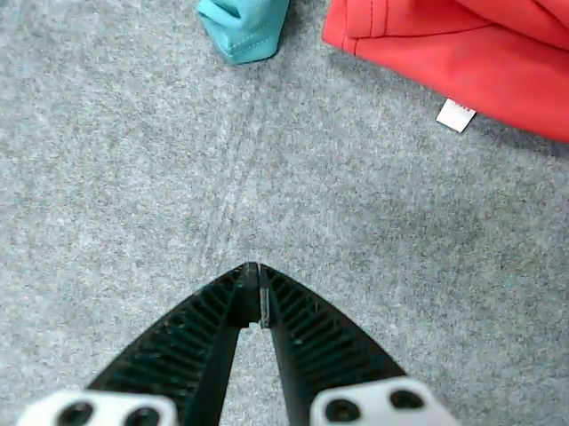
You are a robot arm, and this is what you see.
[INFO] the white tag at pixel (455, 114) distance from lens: 8.0 in.
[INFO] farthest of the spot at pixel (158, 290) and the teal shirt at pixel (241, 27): The spot at pixel (158, 290).
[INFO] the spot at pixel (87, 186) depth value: 8.6 in.
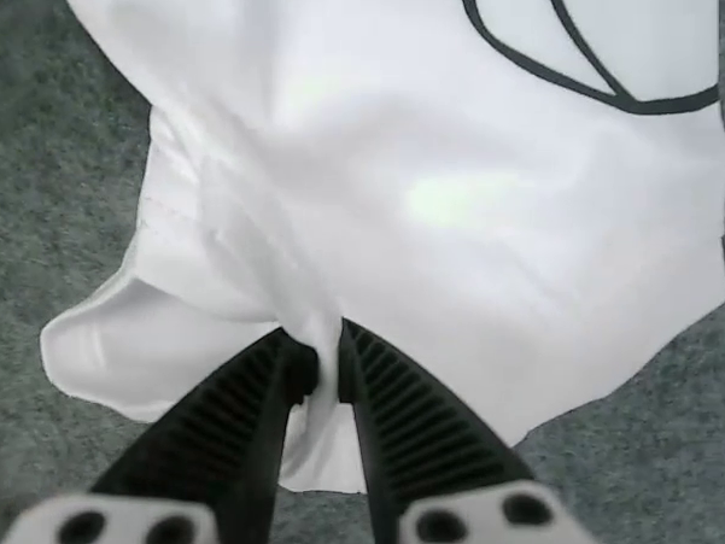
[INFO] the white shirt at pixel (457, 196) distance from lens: 6.0 in.
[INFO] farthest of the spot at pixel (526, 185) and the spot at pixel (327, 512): The spot at pixel (327, 512).
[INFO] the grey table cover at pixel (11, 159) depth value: 6.2 in.
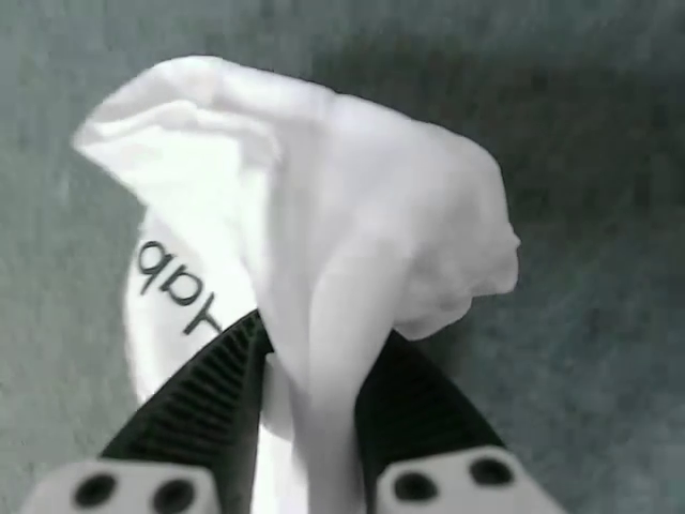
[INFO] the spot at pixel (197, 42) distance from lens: 8.3 in.
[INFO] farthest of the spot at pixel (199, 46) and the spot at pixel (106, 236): The spot at pixel (106, 236).
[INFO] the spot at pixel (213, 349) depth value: 4.3 in.
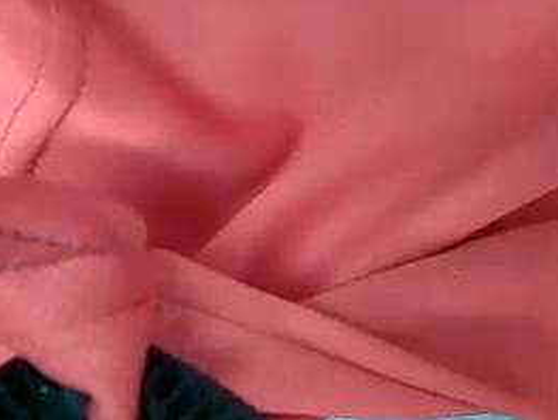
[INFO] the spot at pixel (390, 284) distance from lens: 7.1 in.
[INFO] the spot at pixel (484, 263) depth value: 7.2 in.
